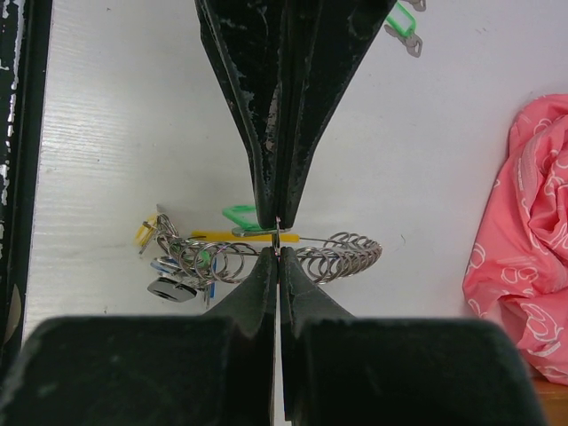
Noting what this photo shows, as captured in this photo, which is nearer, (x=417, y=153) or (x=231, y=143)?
(x=231, y=143)

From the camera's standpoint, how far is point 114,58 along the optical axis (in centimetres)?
24.1

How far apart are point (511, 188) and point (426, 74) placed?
16.5 cm

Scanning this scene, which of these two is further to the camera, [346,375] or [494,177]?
[494,177]

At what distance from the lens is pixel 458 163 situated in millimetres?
388

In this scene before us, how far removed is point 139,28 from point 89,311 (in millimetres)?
201

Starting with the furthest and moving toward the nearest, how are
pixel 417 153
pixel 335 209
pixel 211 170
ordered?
pixel 417 153 → pixel 335 209 → pixel 211 170

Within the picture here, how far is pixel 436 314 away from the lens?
0.35 metres

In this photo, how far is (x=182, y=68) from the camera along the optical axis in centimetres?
26.1

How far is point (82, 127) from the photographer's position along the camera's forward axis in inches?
9.01

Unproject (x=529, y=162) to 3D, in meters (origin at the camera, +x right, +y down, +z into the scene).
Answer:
(0.275, -0.057, 0.384)

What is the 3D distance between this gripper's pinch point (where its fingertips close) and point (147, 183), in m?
0.14

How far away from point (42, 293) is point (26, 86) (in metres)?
0.13

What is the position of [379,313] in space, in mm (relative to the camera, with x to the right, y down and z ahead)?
(89, 92, 321)

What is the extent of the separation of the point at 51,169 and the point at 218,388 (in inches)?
9.49

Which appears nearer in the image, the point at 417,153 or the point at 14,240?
the point at 14,240

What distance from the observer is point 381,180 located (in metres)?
0.34

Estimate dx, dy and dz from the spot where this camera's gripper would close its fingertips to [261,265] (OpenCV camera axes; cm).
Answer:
(-0.6, 0.1, -3.3)

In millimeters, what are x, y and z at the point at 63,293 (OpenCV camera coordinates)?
(-139, 50, 216)

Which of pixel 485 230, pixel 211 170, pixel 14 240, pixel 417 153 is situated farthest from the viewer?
pixel 485 230

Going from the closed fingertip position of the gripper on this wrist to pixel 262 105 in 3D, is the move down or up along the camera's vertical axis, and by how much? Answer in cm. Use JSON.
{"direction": "up", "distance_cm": 4.4}

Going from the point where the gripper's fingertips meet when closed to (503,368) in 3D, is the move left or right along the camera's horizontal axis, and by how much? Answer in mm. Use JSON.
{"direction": "right", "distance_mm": 21}

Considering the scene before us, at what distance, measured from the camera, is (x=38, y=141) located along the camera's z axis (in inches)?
8.56

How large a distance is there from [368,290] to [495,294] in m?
0.13

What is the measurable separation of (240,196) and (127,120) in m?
0.10

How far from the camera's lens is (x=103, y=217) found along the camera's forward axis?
22.9 centimetres

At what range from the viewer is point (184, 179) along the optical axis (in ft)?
0.83
